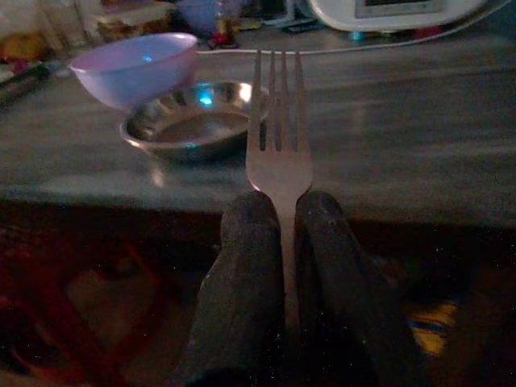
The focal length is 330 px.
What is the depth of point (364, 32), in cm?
54.2
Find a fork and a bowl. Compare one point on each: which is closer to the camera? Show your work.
Fork: pixel (278, 171), depth ≈ 11.3 cm
Bowl: pixel (124, 72), depth ≈ 30.6 cm
Compare the depths: 11.3 < 30.6
Answer: fork
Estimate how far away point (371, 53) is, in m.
0.48
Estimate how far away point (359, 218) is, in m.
0.21
